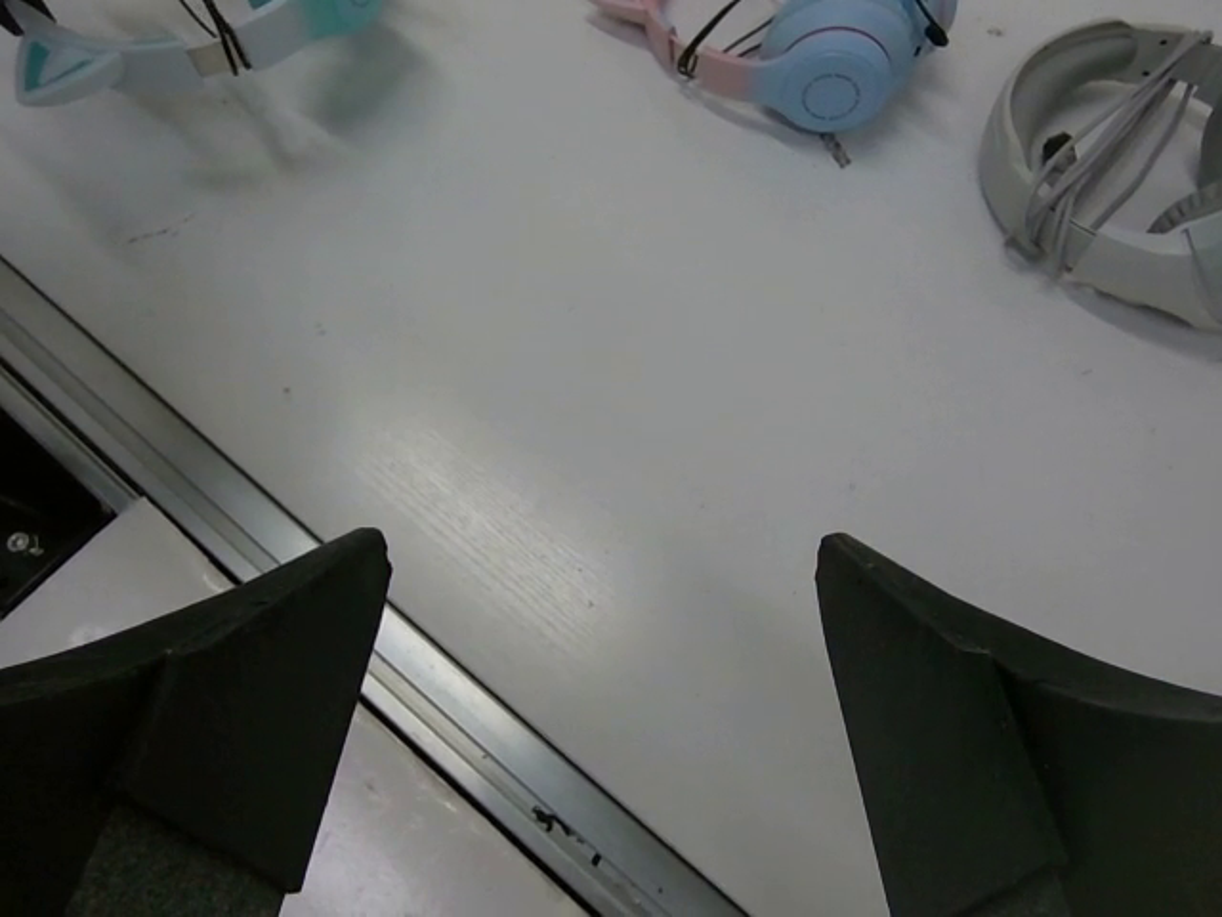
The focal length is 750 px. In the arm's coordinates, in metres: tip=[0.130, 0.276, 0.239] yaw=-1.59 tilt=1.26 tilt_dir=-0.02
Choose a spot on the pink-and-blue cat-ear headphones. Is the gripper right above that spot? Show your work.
Pink-and-blue cat-ear headphones: at (829, 62)
Spot straight below the gripper: (623, 671)
Offset right in the image ≈ 0.117 m
Offset up in the image ≈ 0.327 m
Image right, in the arm's axes = (cos(yaw), sin(yaw)) = (cos(-1.59), sin(-1.59)) = (-0.019, -1.000)
Image up, in the arm's axes = (-sin(yaw), cos(yaw)) = (1.000, -0.019)
Move = offset right × image right + offset up × image up = 0.117 × (-0.019, -1.000) + 0.327 × (1.000, -0.019) = (0.325, -0.123) m
Goal = tip + move = (0.130, 0.276) + (0.325, -0.123) = (0.455, 0.153) m
Length of the move = √(0.325² + (-0.123)²) = 0.347 m
Lined up (within 0.02 m)? 0.347 ≥ 0.02, so no
